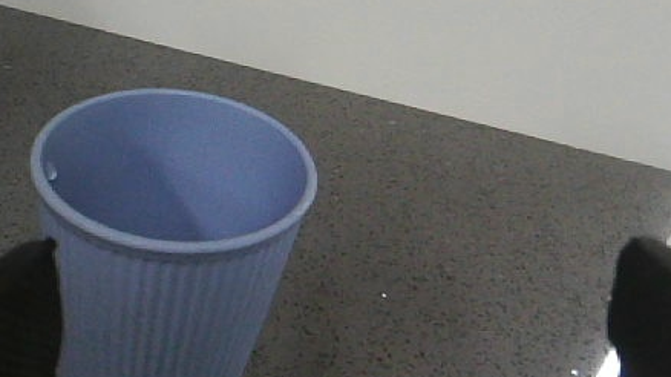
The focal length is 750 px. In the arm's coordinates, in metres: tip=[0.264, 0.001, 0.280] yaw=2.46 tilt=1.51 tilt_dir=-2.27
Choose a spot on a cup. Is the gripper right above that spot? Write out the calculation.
Cup: pixel (167, 267)
Going straight down, the gripper lands: below the image
Offset right in the image ~ -0.039 m
Offset up in the image ~ 0.067 m
Image right, in the arm's axes = (cos(yaw), sin(yaw)) = (cos(2.46), sin(2.46)) = (-0.777, 0.630)
Image up, in the arm's axes = (-sin(yaw), cos(yaw)) = (-0.630, -0.777)
Move = offset right * image right + offset up * image up = -0.039 * (-0.777, 0.630) + 0.067 * (-0.630, -0.777) = (-0.012, -0.077) m
Target = tip + move = (0.264, 0.001) + (-0.012, -0.077) = (0.252, -0.076) m
Distance to move = sqrt((-0.012)**2 + (-0.077)**2) = 0.078 m
Lined up (within 0.02 m)? 0.078 >= 0.02, so no
